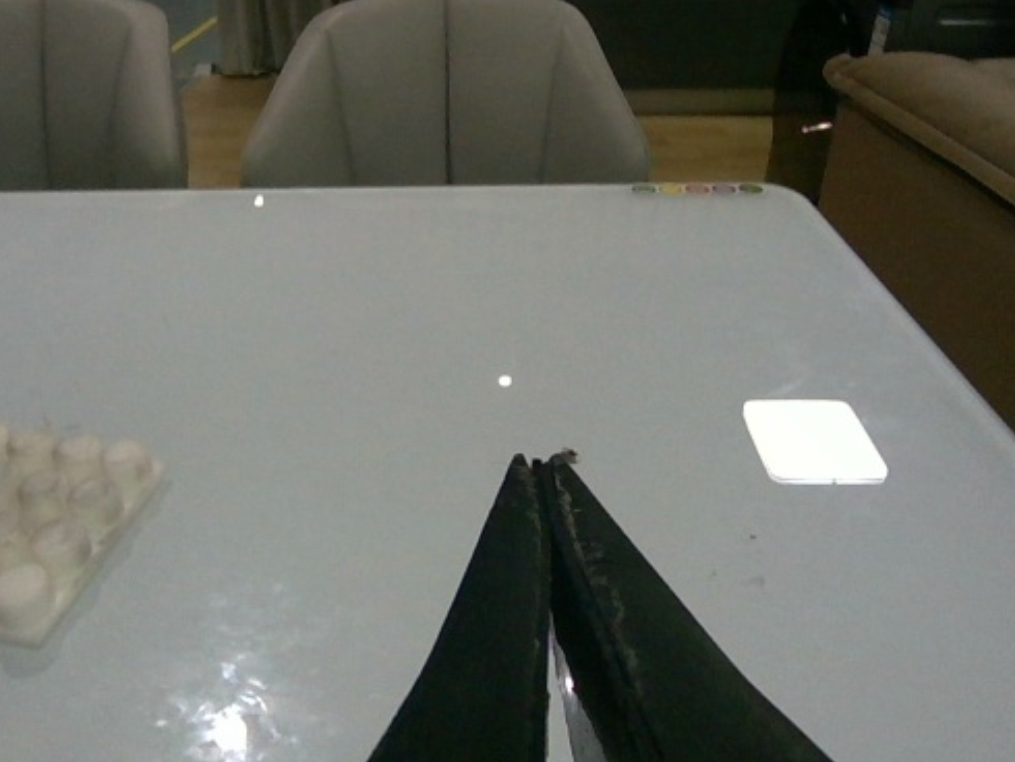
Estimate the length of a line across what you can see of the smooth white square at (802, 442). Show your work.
Actual size ≈ 7.5 cm
Edge pixels: (755, 442), (871, 442)
Apparent size = 871 - 755 = 116 px
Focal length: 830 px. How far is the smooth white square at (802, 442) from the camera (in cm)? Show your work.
Distance from the camera = focal length · actual size / apparent size = 830 · 7.5 / 116 = 53.7 cm
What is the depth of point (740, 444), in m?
0.532
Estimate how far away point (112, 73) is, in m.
1.028
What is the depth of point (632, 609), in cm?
7.3
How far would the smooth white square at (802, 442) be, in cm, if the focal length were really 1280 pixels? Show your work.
Distance from the camera = focal length · actual size / apparent size = 1280 · 7.5 / 116 = 82.8 cm
